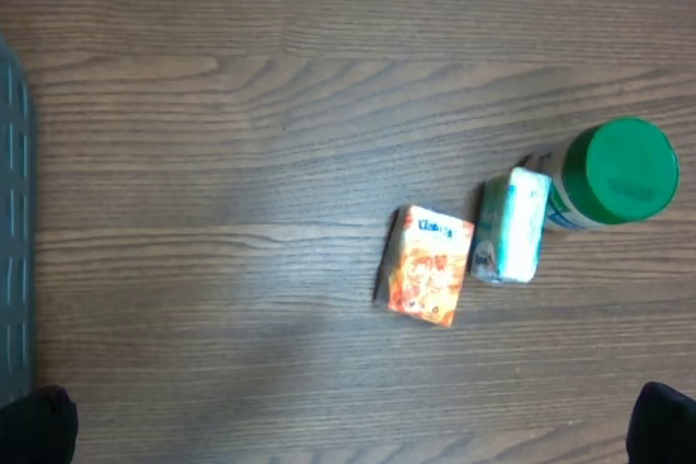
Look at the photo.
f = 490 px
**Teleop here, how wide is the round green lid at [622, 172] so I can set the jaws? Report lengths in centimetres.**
7.1cm wide.

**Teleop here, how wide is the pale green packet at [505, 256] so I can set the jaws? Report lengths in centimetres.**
4.4cm wide.

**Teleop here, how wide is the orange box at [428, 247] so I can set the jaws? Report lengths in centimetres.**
5.5cm wide.

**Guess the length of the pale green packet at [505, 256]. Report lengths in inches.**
I'd put the pale green packet at [505, 256] at 3.0in.

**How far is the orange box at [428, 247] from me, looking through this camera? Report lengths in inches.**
Looks like 13.2in.

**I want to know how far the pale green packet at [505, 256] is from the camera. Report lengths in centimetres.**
Looks like 32.3cm.

